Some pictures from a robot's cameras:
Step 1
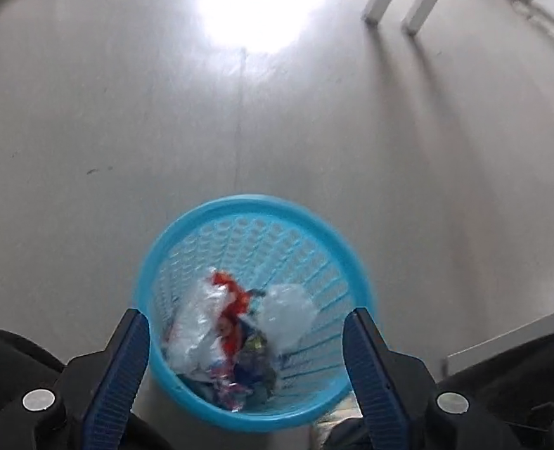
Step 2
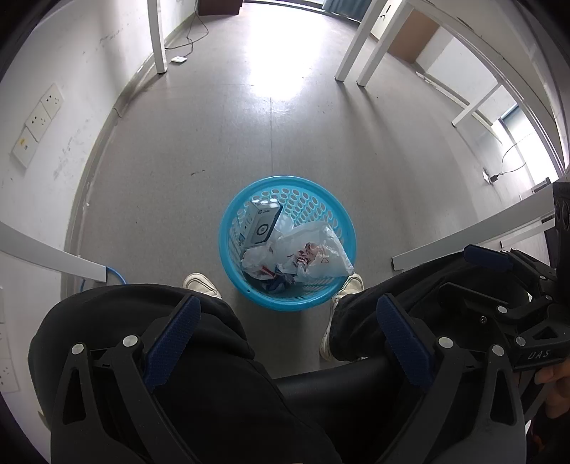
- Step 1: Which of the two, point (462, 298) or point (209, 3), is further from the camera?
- Point (209, 3) is farther.
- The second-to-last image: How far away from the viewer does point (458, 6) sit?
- I'd estimate 61.0 inches.
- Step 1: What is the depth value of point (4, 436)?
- 2.4 inches.
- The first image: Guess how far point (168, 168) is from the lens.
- Close to 29.9 inches.
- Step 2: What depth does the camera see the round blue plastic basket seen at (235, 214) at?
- Close to 16.0 inches.
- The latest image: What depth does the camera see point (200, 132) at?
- 27.4 inches.
